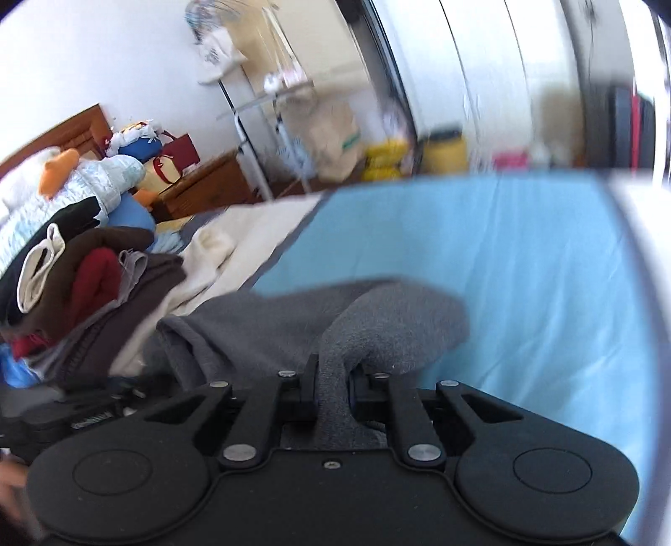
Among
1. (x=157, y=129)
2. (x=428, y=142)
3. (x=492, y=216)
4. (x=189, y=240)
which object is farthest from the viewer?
(x=428, y=142)

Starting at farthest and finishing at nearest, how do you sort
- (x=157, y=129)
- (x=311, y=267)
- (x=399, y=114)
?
(x=399, y=114) → (x=157, y=129) → (x=311, y=267)

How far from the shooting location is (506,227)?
1.048ft

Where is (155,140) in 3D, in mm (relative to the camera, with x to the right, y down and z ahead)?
(-717, -625, 1023)

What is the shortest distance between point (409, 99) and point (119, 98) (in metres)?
1.50

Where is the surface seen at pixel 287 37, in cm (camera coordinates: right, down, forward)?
(-26.2, -156.5, 142.3)

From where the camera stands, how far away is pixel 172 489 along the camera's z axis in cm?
4.2

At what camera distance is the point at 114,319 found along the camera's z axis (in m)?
0.36

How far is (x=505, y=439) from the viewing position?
0.06 metres

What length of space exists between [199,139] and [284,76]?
63.3cm

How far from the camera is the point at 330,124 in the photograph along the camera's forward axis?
53.47 inches

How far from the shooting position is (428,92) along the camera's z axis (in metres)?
1.36

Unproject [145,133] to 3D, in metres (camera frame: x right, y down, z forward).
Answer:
(-0.727, -0.626, 0.952)

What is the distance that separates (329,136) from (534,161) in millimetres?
1078

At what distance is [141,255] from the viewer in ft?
1.33

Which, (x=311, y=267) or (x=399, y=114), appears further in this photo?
(x=399, y=114)

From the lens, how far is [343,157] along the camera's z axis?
1445mm

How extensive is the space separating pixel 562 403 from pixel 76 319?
50.3 cm

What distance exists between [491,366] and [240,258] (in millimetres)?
430

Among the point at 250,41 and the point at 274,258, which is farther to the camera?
the point at 250,41

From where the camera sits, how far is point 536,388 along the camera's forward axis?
17.0 centimetres

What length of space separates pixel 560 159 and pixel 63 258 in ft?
6.17

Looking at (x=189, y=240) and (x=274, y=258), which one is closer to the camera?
(x=274, y=258)
